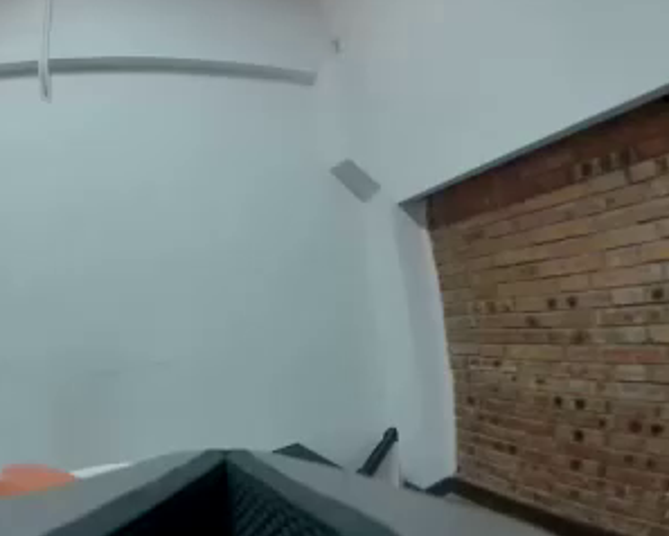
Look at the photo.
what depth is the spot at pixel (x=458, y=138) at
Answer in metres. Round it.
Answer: 1.3 m.
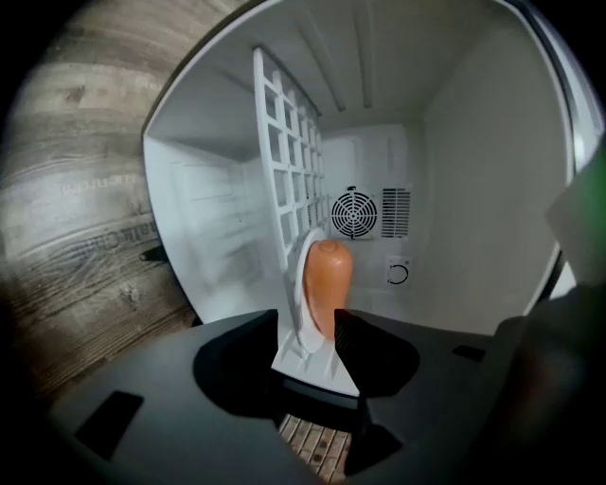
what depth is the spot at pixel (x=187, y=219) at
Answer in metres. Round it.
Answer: 0.2 m.
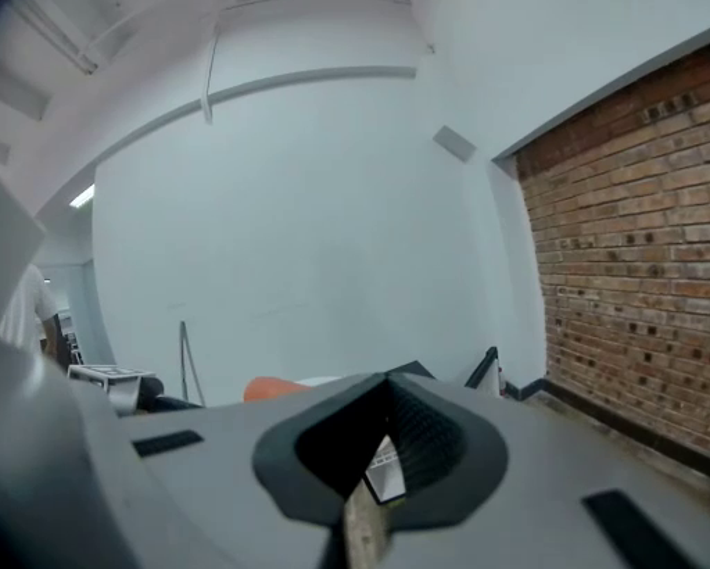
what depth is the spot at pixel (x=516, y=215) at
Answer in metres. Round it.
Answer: 0.9 m.
